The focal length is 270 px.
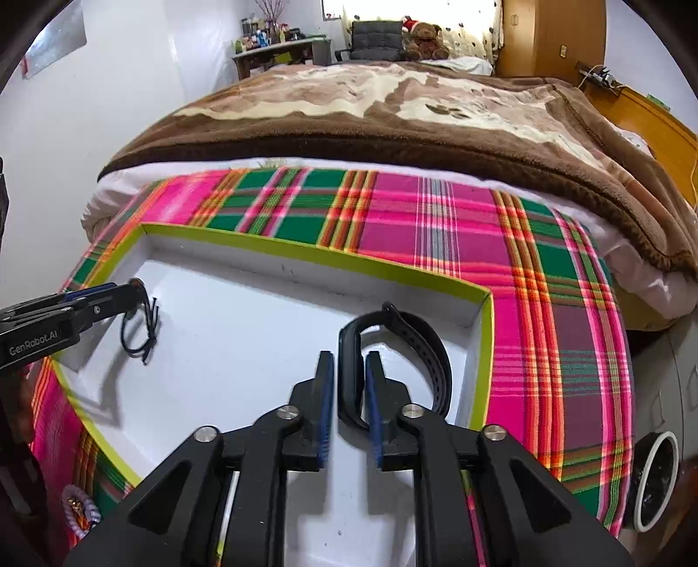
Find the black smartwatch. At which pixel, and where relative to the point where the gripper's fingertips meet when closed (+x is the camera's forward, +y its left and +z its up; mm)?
(393, 349), offset (9, -23, 7)

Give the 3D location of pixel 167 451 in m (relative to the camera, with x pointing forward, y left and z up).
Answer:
(0.106, 0.101, -0.089)

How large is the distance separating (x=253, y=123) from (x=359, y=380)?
2.118ft

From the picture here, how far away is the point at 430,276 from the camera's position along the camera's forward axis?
5.06 inches

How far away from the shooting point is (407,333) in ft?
0.433

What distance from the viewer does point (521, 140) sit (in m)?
0.419

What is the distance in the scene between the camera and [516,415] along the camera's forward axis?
0.109 meters

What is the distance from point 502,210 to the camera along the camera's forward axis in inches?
7.75

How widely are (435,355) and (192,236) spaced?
0.181m

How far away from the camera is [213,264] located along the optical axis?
18.2 cm

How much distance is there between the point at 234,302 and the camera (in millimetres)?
162

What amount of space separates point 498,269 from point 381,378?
4.88 inches

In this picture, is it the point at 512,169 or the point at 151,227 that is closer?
the point at 151,227

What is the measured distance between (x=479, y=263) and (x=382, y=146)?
0.804 feet

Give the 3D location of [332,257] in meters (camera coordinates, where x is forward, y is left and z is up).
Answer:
(0.141, 0.008, 0.019)

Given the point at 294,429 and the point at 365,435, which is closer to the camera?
the point at 294,429

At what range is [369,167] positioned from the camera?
0.337 metres

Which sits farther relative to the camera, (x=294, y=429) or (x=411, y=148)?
(x=411, y=148)
